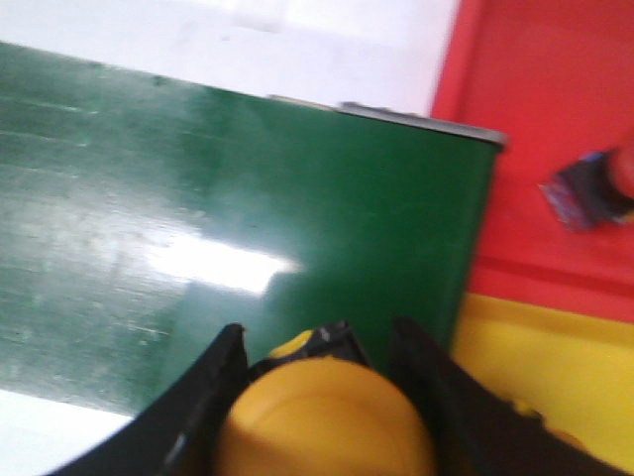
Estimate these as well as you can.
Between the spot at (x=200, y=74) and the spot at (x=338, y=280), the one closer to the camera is the spot at (x=338, y=280).
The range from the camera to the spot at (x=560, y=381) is eleven inches.
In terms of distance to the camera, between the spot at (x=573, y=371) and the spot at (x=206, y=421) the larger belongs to the spot at (x=573, y=371).
